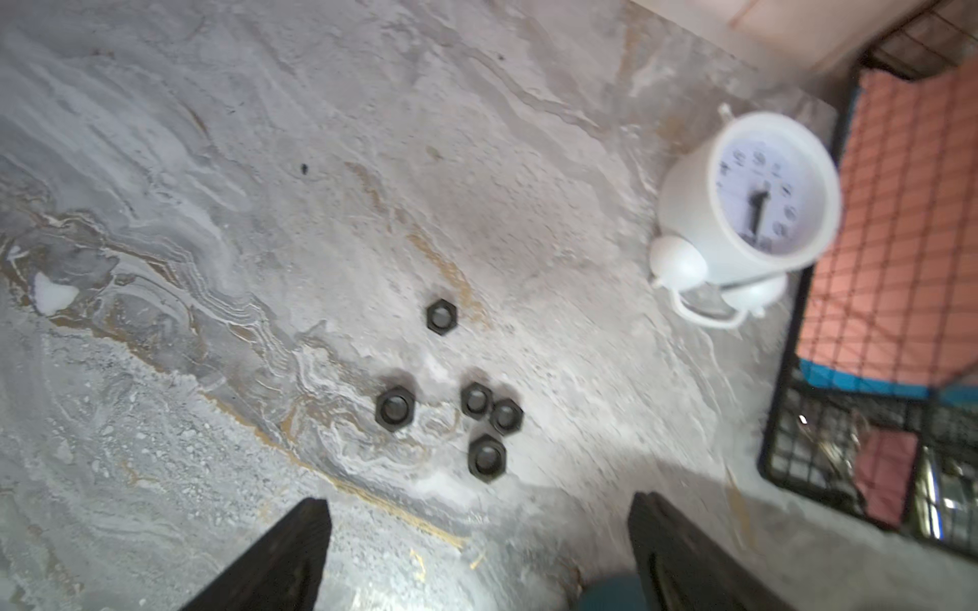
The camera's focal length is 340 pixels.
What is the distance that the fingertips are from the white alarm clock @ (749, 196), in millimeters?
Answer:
221 mm
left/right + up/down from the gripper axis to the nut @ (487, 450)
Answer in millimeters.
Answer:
4 mm to the right and 65 mm down
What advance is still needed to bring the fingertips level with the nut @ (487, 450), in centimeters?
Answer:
7.8 cm
